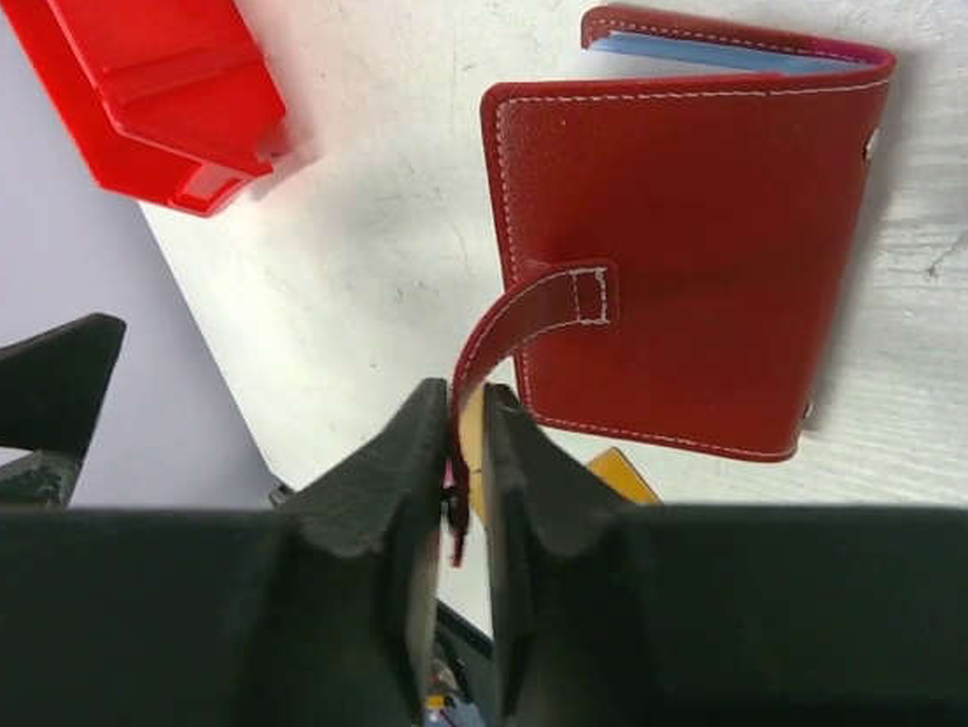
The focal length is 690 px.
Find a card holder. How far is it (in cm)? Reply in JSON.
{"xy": [678, 214], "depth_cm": 14.6}
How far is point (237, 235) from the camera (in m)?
0.50
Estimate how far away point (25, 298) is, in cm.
68.8
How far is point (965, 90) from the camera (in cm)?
12.5
